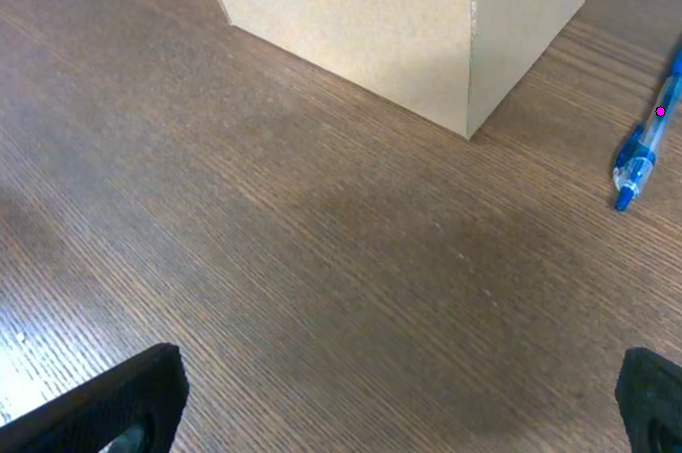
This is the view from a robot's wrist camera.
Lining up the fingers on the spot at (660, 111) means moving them 5.1 inches to the right and 0.7 inches up.
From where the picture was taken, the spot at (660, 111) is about 9.0 inches away.
